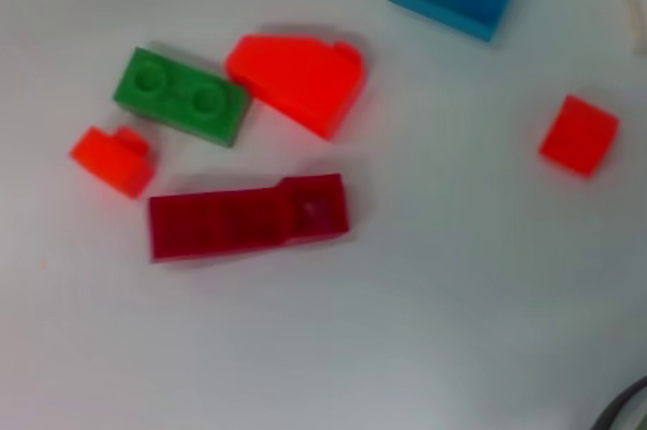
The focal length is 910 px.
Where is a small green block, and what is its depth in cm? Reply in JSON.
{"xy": [161, 89], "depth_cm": 23.7}
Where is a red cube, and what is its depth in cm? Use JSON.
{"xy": [583, 134], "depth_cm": 24.2}
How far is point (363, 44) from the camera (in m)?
0.26
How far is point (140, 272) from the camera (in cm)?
23.7
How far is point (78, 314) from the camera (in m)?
0.23
